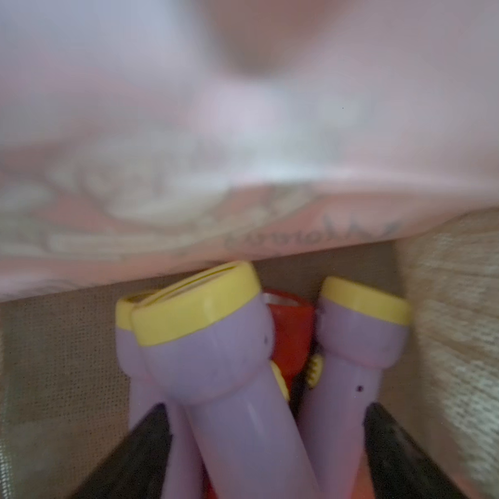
To point the jaws dead-on at the lilac plastic flashlight near (364, 317), how much should they move horizontally and vertically in the gripper frame? Round it. Say it as you would aloud.
Answer:
right five centimetres, up zero centimetres
distance from camera to the lilac plastic flashlight near (364, 317)? Round it. Say it as you would aloud.
Answer:
thirteen centimetres
